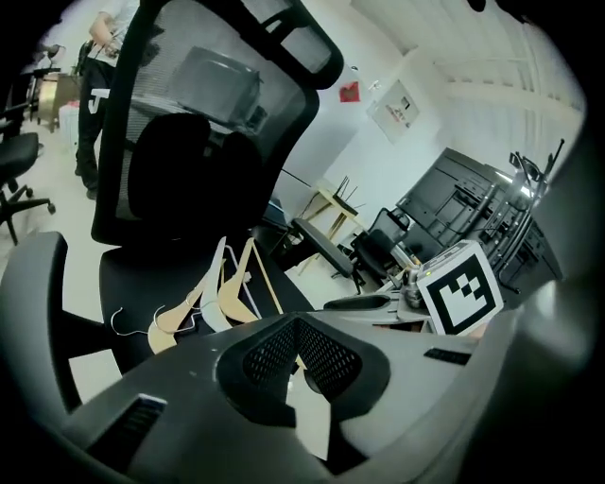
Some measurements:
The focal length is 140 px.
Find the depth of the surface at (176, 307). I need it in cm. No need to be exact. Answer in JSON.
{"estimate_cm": 22}

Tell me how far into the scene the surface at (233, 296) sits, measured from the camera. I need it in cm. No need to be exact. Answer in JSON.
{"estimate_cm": 31}

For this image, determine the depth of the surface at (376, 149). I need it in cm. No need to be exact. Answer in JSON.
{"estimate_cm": 126}

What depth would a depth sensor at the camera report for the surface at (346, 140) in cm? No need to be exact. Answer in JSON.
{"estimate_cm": 92}

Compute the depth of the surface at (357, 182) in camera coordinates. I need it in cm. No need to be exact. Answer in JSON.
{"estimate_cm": 148}

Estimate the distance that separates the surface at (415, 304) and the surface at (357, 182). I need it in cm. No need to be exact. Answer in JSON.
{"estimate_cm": 163}

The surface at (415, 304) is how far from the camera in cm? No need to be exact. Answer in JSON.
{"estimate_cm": 10}

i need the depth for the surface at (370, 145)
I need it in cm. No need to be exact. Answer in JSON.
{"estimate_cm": 123}

